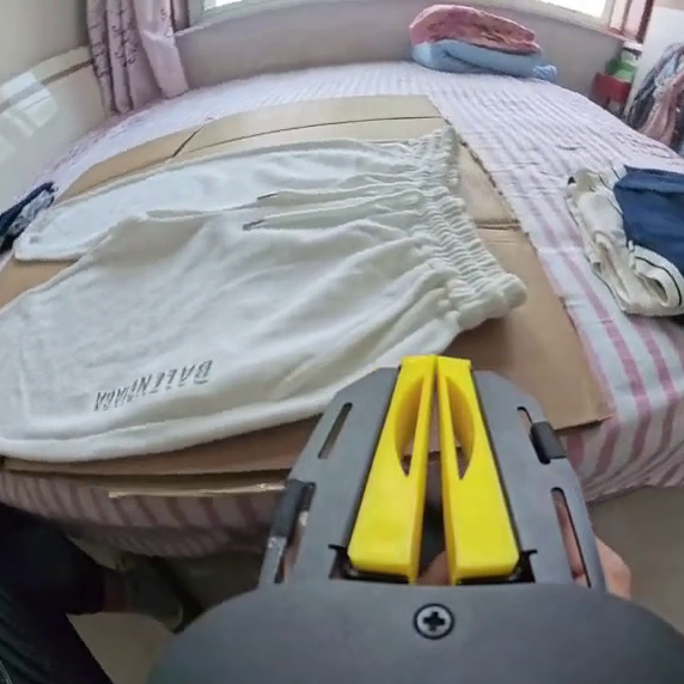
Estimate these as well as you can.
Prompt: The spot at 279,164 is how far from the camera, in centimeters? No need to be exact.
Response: It's about 95 cm away.

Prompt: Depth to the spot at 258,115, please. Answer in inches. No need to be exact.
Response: Roughly 56 in.

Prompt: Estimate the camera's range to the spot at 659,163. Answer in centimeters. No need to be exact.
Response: 89 cm.

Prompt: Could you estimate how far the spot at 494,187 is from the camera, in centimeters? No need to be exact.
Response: Maybe 71 cm.

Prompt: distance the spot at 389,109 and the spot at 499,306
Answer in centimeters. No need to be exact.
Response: Estimated: 125 cm.

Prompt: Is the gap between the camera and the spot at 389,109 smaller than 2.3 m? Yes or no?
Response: yes

